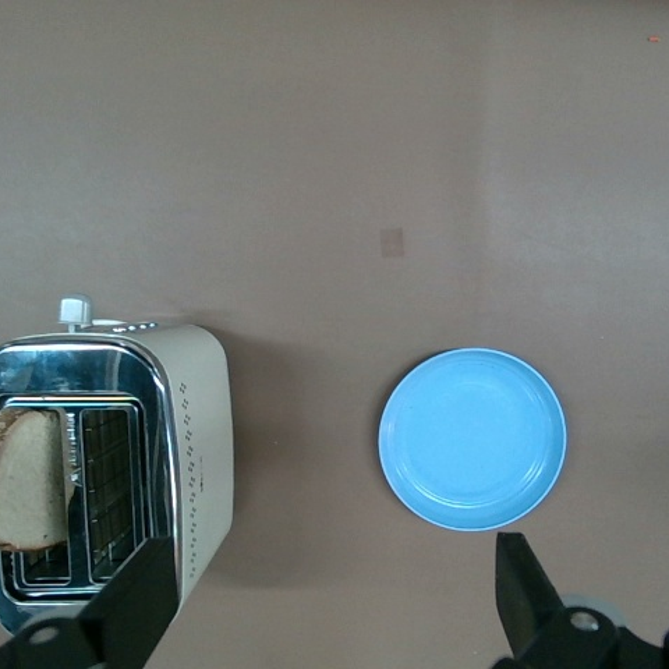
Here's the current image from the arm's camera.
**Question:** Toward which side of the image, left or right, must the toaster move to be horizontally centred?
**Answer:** Right.

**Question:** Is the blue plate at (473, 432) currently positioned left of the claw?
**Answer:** No.

